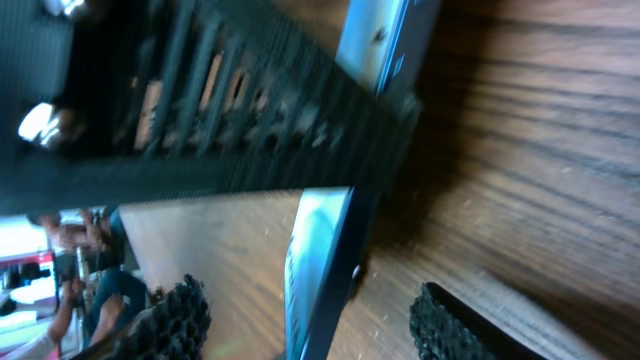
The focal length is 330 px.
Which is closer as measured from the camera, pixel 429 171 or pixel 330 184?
pixel 330 184

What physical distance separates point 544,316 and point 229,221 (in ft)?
0.719

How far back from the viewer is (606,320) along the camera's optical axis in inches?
3.24

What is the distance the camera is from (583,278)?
8.6 cm

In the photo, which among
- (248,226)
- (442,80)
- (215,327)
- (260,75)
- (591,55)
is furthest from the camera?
(215,327)

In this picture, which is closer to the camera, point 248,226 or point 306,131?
point 306,131

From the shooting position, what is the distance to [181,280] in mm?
388

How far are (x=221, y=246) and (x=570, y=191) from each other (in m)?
0.252

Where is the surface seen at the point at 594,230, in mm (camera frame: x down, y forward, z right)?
(13, 83, 72)

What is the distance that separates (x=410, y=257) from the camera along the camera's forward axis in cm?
12.8

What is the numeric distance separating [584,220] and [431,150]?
49 millimetres

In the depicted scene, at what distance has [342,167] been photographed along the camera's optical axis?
0.074m

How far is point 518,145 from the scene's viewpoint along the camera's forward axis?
3.78 inches

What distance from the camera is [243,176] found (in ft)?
0.217

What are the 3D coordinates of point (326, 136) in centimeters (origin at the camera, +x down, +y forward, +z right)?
(-0.9, 6.9, 0.2)

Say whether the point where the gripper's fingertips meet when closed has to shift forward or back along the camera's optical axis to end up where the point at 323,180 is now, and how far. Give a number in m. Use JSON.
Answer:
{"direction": "back", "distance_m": 0.022}

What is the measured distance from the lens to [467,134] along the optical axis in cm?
10.8

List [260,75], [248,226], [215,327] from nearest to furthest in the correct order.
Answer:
1. [260,75]
2. [248,226]
3. [215,327]

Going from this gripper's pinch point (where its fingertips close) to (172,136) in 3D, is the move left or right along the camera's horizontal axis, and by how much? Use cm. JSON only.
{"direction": "left", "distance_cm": 2.6}

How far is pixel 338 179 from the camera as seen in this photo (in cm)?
7.4

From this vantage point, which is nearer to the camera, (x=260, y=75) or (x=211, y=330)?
(x=260, y=75)

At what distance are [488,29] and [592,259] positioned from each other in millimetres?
72

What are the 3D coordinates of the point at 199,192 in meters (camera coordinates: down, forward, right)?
(0.003, 0.064, -0.023)

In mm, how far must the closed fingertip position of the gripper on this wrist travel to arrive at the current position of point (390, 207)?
55

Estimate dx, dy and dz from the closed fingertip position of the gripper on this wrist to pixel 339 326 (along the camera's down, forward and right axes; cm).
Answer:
(4.0, 6.9, 1.2)

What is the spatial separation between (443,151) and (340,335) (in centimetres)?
10.7

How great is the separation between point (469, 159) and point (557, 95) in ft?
0.098
